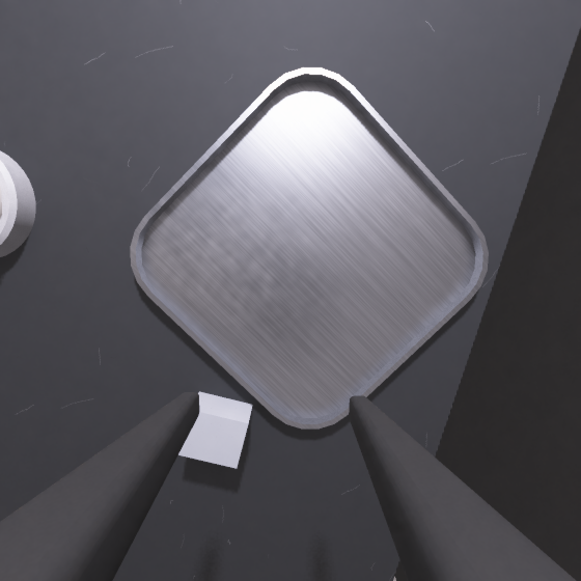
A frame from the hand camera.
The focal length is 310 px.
Q1. The block — how far ahead of the fingertips along the approach axis (mm)? Digits only.
A1. 92

Q2. How far off are the gripper fingertips from the tray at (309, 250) (mm)? Digits only.
A2. 142

Q3. Along the direction of approach, how far does the point at (153, 311) lie ahead of the tips (mm)? Digits only.
A3. 124

Q4. Estimate the sideways and vertical offset of the block from the gripper's line of sight. Answer in mm. Digits only. Positive means right and up.
A4. -47, -68

Q5. How far must the end effector travel sideways and vertically to aim directly at the point at (219, 528) (mm)? Digits only. Positive means right and up.
A5. -55, -178

Q6. What's the planar correction from the current tool axis to the point at (117, 50) (mm)? Digits only. Positive means right and up.
A6. -123, +219

Q7. I'm aiming for the point at (153, 311): left or right from here?
A7. left

